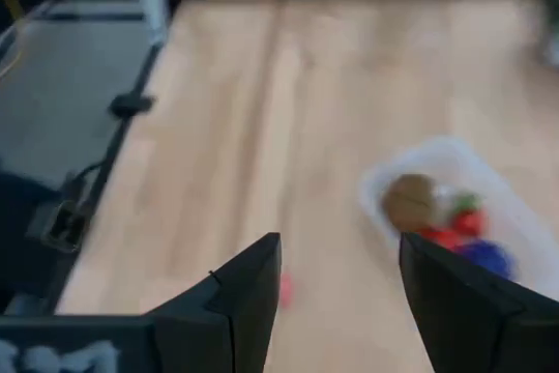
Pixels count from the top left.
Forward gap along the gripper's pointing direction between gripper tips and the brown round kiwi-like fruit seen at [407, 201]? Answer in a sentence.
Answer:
Along where the gripper points, the separation between its tips and the brown round kiwi-like fruit seen at [407, 201] is 7.8 in.
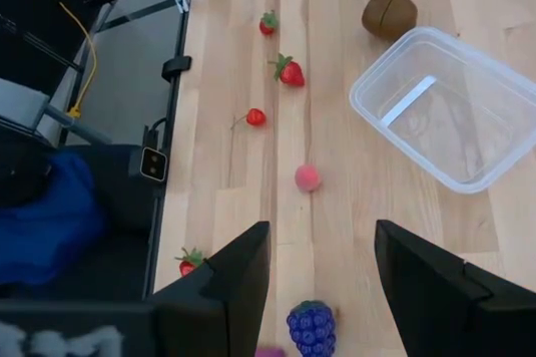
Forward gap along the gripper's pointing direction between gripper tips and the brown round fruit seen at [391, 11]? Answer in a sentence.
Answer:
Along where the gripper points, the separation between its tips and the brown round fruit seen at [391, 11] is 13.1 in.
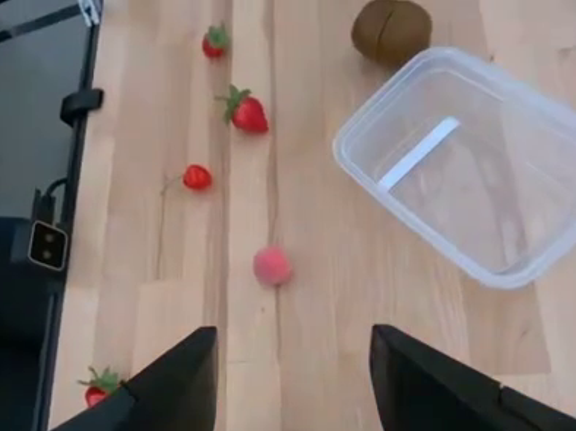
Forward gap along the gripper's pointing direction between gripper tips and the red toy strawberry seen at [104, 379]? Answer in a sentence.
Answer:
Along where the gripper points, the separation between its tips and the red toy strawberry seen at [104, 379] is 10.3 in.
